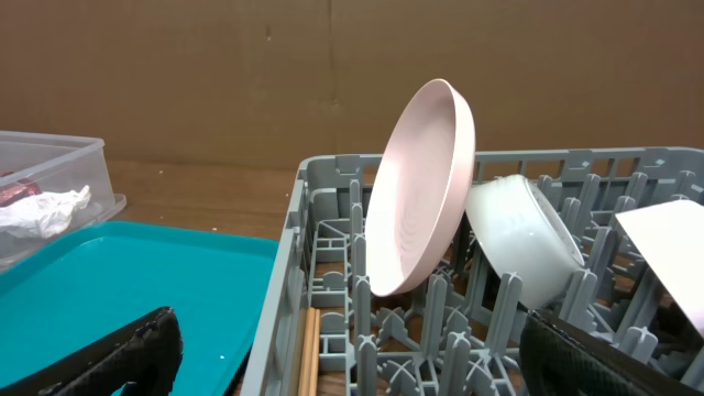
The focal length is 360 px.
Depth comparison of point (x=99, y=141) and point (x=134, y=36): the farther is point (x=134, y=36).
Seen from the camera, point (x=65, y=316) lies at a depth of 33.8 cm.
The z-distance from the camera to point (x=559, y=176) is 43.3 cm.
